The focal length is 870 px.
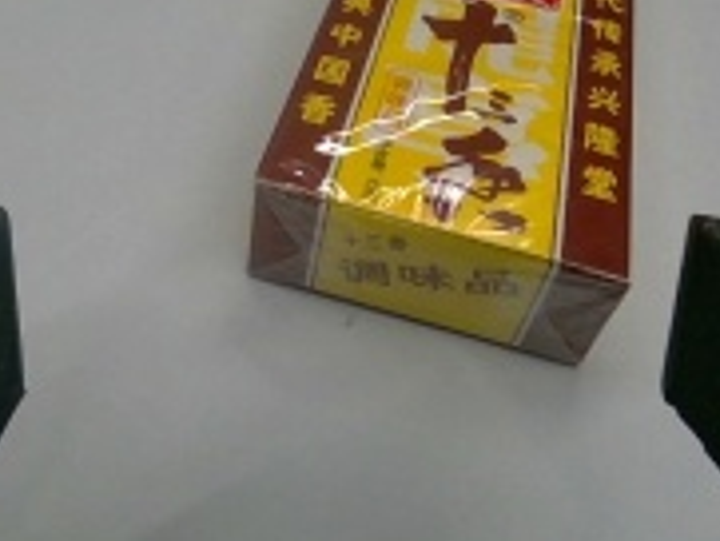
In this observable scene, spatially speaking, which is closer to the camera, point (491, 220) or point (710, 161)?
point (491, 220)

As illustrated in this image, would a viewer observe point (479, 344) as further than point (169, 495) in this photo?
Yes

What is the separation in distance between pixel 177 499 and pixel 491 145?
75 millimetres

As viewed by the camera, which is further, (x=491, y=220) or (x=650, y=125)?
(x=650, y=125)

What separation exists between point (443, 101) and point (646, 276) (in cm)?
5.1

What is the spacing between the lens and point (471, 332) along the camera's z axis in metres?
0.15

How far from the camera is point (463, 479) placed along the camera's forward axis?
0.442ft

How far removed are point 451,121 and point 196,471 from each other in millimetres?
71

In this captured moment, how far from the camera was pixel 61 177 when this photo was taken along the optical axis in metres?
0.16

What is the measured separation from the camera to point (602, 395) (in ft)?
0.49

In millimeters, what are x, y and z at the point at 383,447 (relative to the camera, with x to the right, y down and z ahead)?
(3, 27, 136)

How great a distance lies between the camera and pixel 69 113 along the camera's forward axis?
16.8 cm

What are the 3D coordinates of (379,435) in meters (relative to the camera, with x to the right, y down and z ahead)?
(0.003, 0.025, 0.137)

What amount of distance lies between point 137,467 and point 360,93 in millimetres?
72

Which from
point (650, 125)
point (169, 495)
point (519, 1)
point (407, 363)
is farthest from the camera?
point (650, 125)

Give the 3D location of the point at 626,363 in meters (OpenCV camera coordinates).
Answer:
(0.044, 0.015, 0.153)

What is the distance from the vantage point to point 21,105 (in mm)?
167

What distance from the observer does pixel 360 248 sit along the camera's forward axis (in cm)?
13.9

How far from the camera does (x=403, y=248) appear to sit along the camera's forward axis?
137mm

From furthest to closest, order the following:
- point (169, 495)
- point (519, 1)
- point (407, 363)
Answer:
point (519, 1) → point (407, 363) → point (169, 495)

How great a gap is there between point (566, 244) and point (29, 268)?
0.09 m

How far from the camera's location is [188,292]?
5.78 inches

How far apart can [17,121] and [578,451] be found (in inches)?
4.69
